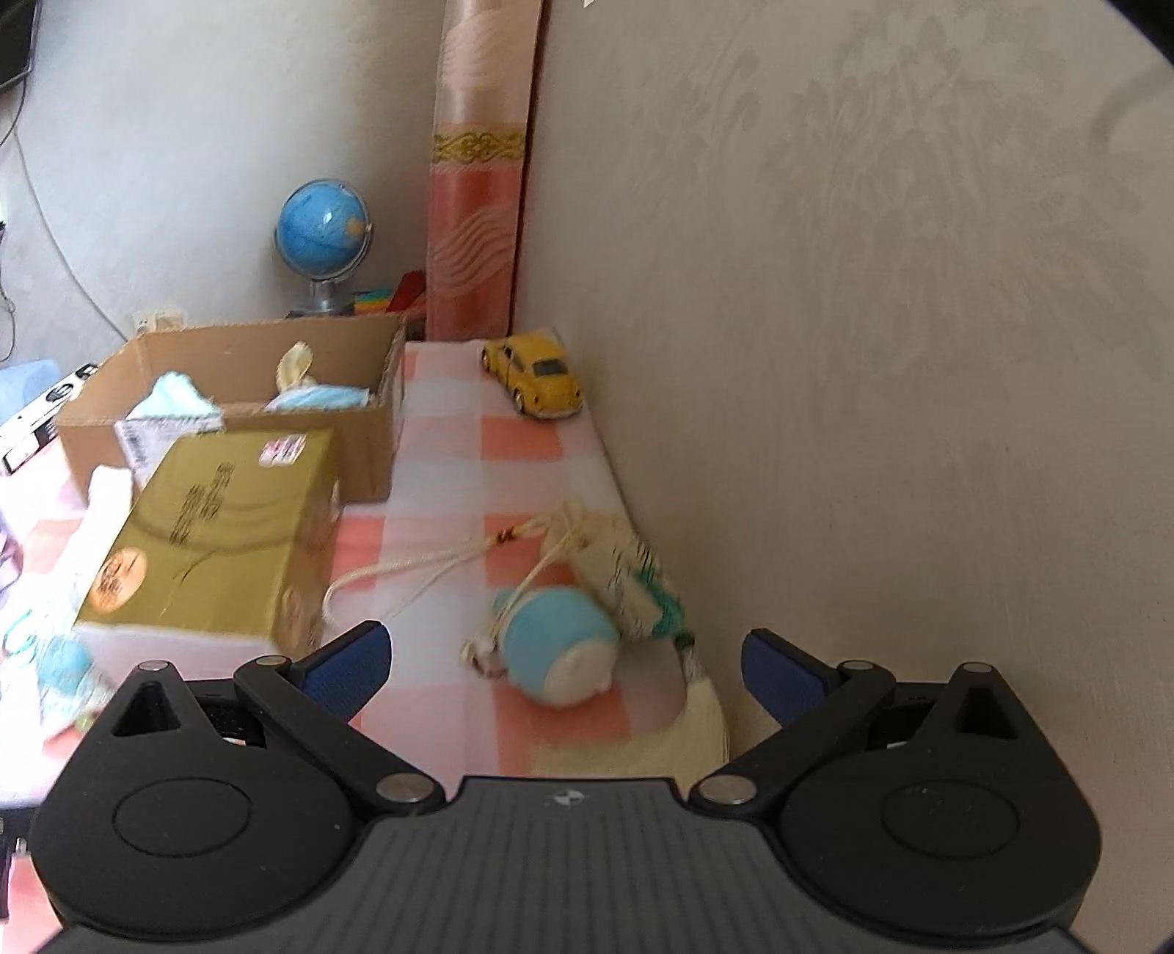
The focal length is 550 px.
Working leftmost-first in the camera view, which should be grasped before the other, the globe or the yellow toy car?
the globe
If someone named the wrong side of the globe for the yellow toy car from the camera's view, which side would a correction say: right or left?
right
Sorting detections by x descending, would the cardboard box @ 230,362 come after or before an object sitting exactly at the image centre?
after
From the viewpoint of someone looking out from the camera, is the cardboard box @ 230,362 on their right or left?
left
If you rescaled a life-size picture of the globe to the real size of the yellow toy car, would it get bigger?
no
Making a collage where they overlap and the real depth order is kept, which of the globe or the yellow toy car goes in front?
the yellow toy car
